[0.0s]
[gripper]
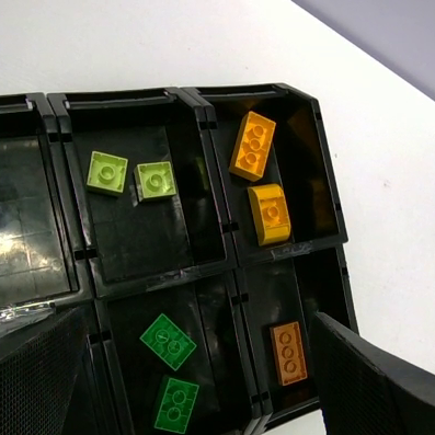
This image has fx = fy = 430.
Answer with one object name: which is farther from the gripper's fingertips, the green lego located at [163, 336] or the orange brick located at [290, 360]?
orange brick
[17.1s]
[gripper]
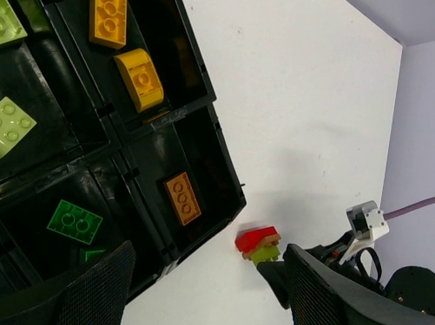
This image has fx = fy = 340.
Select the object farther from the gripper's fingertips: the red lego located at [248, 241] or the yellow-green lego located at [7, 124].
red lego
